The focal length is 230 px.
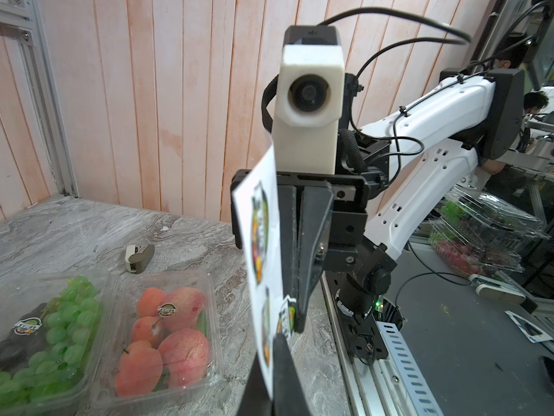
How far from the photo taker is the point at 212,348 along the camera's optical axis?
0.949ft

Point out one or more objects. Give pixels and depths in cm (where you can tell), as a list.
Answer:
- grape box (29,331): 25.7 cm
- apple box (166,321): 30.0 cm
- round sticker (288,317)

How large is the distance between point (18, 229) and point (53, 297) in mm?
310

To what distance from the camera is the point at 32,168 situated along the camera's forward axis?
1.866ft

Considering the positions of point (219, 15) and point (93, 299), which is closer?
point (93, 299)

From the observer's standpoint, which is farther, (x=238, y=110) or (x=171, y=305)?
(x=238, y=110)

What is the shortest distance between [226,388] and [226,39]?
639 millimetres

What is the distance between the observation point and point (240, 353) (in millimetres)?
346

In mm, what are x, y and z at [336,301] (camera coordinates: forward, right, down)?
(453, 115, 170)

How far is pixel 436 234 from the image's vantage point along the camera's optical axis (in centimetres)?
72.9

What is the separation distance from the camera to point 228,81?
57.7cm

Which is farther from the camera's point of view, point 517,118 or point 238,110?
point 238,110

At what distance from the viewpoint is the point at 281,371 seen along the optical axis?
0.231 ft

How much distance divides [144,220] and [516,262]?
953 millimetres

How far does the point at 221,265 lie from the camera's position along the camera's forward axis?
502mm

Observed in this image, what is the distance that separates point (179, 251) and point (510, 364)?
0.666m

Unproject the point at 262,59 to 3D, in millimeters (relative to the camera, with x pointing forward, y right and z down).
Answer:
(562, -34, -330)

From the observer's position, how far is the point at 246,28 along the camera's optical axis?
0.538 metres
